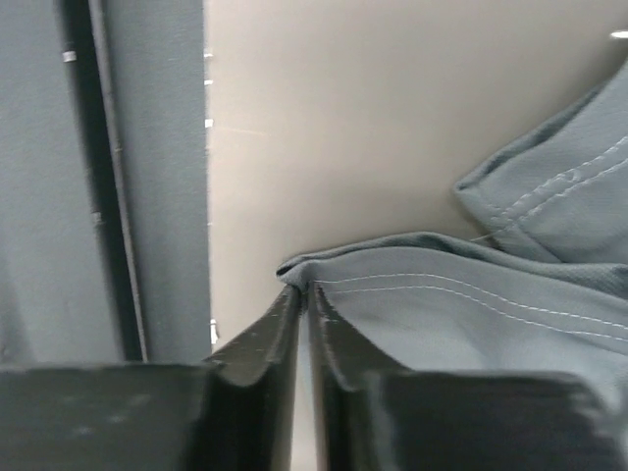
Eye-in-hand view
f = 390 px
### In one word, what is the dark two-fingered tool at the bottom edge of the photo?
Gripper

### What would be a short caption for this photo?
Robot gripper at the edge of grey fabric

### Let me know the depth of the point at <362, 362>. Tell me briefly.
7.5 cm or so.

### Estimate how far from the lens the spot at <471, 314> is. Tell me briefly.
Around 14.8 cm.

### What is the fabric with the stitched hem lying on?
It is lying on a smooth beige surface.

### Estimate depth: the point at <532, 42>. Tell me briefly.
Its depth is about 10.8 cm.

